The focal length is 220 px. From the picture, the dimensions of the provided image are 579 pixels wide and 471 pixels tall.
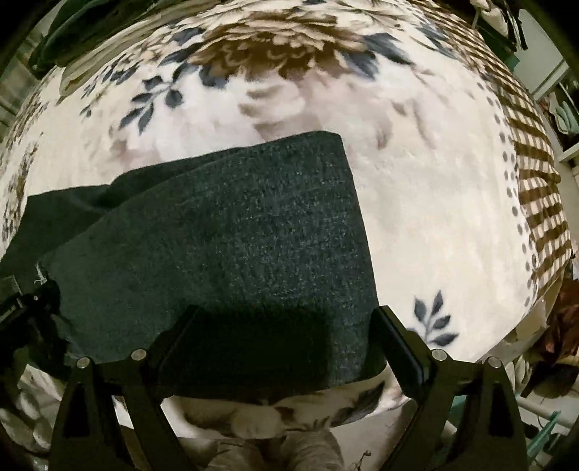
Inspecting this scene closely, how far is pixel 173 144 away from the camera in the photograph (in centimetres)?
13.1

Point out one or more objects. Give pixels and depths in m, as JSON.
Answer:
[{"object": "folded leg", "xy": [224, 246], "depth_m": 0.101}]

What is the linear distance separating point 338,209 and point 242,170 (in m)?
0.048

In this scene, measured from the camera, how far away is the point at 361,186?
12.8 centimetres

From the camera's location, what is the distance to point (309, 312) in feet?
0.326

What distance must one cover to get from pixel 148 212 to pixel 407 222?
154 millimetres

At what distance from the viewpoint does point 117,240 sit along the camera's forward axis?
0.107 m

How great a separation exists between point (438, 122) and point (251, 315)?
0.608ft

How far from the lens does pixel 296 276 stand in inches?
3.91

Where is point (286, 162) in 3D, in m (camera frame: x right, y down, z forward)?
(-0.001, -0.039, 0.098)

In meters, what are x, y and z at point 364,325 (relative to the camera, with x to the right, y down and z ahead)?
(0.038, 0.039, 0.099)

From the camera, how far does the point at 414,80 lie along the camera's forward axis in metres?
0.120

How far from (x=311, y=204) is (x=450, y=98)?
0.170 m

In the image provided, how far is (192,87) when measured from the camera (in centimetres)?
12.4

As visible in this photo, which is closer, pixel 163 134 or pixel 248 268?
pixel 248 268

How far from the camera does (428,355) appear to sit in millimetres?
62

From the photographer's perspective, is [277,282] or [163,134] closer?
[277,282]
